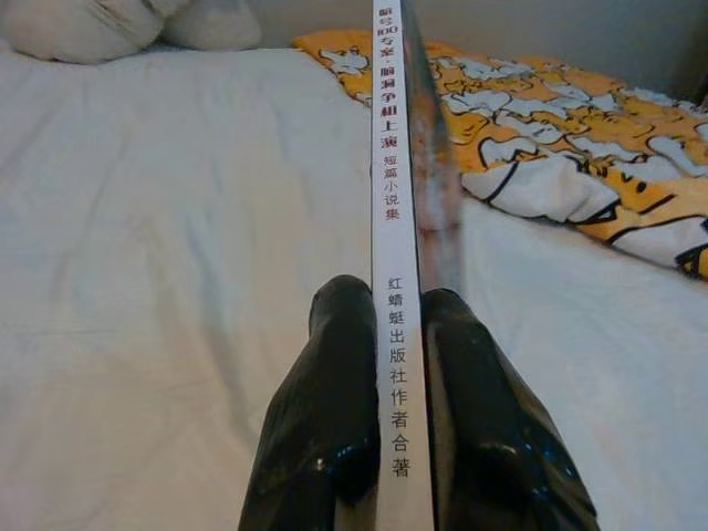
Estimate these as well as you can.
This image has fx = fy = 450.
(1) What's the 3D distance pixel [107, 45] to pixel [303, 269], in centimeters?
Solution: Approx. 72.0 cm.
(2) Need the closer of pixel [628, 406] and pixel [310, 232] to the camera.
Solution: Pixel [628, 406].
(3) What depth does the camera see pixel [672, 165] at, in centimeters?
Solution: Approx. 66.7 cm.
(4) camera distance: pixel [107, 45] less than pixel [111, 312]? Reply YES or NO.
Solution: NO.
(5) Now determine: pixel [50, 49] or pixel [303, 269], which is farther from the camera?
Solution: Pixel [50, 49].
